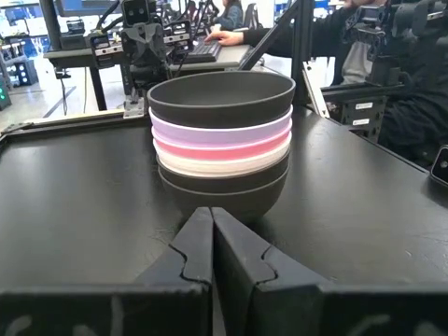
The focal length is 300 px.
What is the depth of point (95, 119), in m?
0.801
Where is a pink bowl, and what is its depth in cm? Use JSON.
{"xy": [215, 153], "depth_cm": 27.6}
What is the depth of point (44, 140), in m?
0.715
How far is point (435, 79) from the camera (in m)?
0.789
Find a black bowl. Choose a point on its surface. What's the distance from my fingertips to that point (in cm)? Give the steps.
Where the fingertips would meet: pixel (211, 224), depth ≈ 11.0 cm
Black bowl: pixel (235, 110), depth ≈ 25.5 cm
Forward = object depth − fingertip depth = 25.5 − 11.0 = 14.5 cm
Right of the fingertips ≈ 3.4 cm
Down from the fingertips ≈ -7.0 cm
Straight-line distance = √(forward² + right² + down²) = √(14.5² + 3.4² + (-7.0)²) = 16.5 cm
